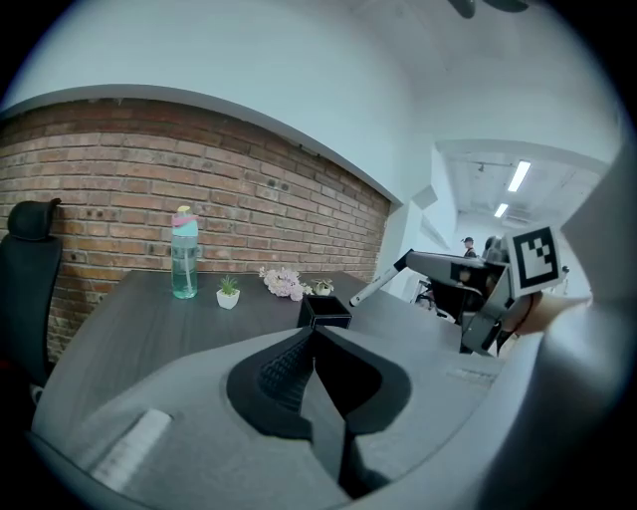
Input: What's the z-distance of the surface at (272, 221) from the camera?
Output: ~0.713 metres
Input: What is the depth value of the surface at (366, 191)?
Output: ~1.079 metres
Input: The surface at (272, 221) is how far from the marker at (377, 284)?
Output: ~0.617 metres
